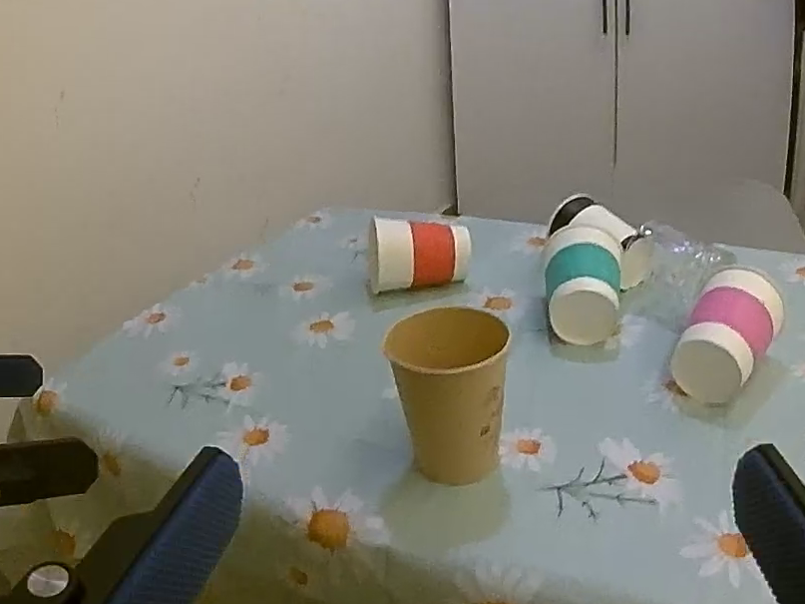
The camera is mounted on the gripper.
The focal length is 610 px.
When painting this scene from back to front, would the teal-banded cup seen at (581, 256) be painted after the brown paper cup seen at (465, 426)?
no
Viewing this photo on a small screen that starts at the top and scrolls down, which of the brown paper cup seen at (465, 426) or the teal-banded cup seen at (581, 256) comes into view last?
the brown paper cup
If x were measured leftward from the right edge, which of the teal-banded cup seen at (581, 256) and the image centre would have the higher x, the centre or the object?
the centre
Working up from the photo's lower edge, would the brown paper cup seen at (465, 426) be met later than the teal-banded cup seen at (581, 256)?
no
